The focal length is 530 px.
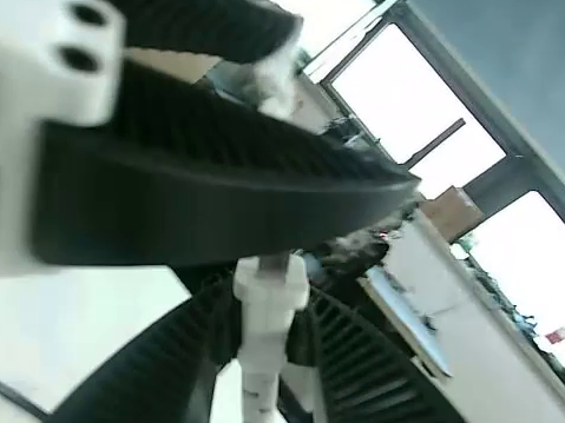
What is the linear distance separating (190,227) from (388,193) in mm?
39

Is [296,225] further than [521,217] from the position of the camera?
No

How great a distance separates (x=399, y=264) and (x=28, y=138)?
86.88 inches

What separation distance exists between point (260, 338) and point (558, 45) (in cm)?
208.5

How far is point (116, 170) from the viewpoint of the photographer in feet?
0.21

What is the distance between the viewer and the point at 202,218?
0.07m

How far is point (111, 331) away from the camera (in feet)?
1.28

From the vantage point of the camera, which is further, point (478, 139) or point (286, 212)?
point (478, 139)

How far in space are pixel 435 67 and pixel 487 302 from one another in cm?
95.3

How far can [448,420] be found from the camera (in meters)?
0.09

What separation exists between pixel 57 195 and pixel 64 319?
0.32m

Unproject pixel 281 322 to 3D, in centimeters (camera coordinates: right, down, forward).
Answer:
(0.0, 2.5, 12.0)

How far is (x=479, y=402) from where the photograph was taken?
2130 millimetres

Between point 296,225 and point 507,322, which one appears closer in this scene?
point 296,225

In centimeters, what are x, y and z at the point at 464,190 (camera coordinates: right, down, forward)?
(75.3, -8.8, 222.9)

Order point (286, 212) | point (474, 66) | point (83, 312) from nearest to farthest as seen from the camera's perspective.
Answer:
point (286, 212) → point (83, 312) → point (474, 66)

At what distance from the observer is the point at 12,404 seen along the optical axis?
27.7 centimetres

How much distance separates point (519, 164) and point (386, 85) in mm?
619

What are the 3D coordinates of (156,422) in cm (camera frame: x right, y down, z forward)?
(-2.0, 3.3, 8.4)

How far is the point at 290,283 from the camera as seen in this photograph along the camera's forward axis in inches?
4.64

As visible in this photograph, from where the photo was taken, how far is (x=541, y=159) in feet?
6.30

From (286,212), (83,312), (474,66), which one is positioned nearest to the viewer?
(286,212)

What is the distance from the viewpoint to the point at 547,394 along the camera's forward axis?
2.08 m
